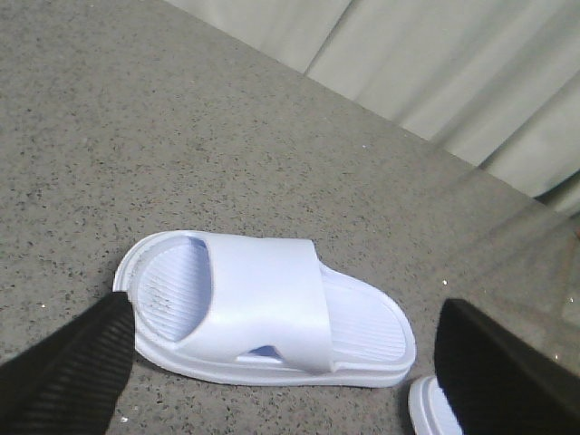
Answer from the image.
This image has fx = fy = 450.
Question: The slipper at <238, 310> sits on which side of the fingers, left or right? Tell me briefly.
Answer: The side of the gripper that the slipper at <238, 310> is on is the left.

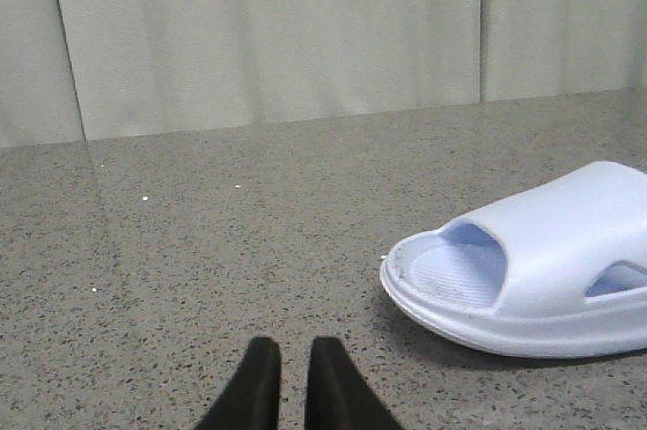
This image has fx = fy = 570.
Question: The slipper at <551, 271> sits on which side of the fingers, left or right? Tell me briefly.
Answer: The side of the gripper that the slipper at <551, 271> is on is the right.

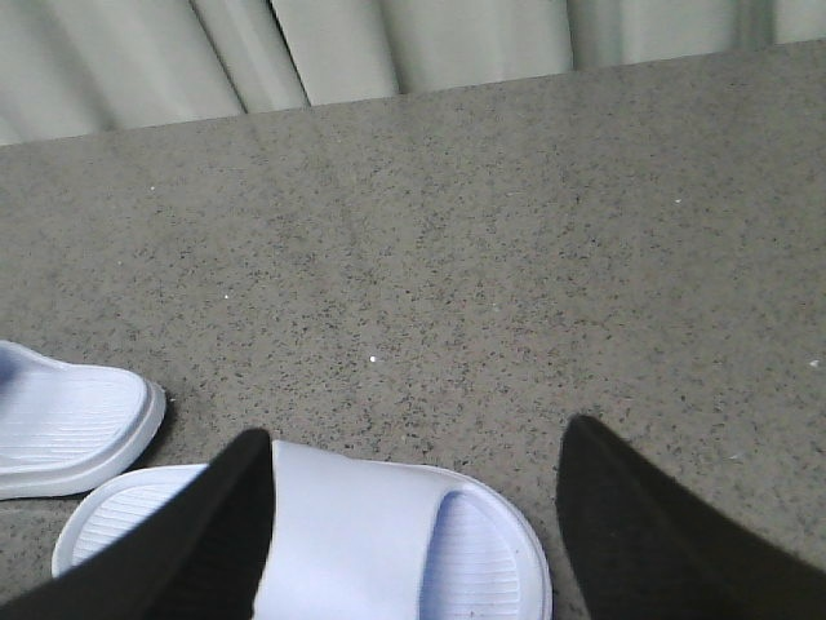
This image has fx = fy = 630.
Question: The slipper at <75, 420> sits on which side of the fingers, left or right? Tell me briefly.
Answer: The side of the gripper that the slipper at <75, 420> is on is the left.

